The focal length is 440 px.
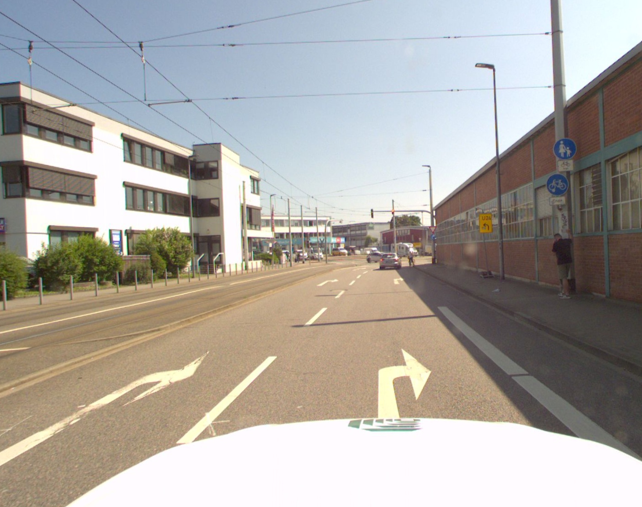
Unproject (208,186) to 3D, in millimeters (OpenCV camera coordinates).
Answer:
(-10040, -6152, 42993)

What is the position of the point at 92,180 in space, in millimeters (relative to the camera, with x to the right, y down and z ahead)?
(-14565, -4705, 31312)

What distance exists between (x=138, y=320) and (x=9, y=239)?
67.0 ft

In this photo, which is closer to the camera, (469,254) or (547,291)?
(547,291)

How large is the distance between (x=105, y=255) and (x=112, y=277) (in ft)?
5.23

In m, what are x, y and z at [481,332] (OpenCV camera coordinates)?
(3.02, 1.45, 7.90)

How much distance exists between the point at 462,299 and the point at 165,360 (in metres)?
9.35

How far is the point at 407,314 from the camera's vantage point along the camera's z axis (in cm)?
1073

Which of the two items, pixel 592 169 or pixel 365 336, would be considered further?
pixel 592 169

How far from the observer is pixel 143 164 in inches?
1430

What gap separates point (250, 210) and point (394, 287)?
3543 centimetres

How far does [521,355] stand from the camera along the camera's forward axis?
6052 millimetres

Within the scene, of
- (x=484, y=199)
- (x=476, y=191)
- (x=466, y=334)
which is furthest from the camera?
(x=476, y=191)

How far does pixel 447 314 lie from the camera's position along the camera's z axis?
10.4m

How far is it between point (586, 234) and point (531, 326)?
448 centimetres

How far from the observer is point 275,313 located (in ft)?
39.0

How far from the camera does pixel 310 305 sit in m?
13.6

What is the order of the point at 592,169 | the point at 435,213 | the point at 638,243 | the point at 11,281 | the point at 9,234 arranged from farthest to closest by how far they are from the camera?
the point at 435,213, the point at 9,234, the point at 11,281, the point at 592,169, the point at 638,243

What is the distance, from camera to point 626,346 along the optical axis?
566 centimetres

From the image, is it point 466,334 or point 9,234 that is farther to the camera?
point 9,234

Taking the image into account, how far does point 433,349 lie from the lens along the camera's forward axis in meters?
6.79

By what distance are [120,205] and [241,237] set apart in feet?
49.7

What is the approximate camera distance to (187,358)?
6.99 meters
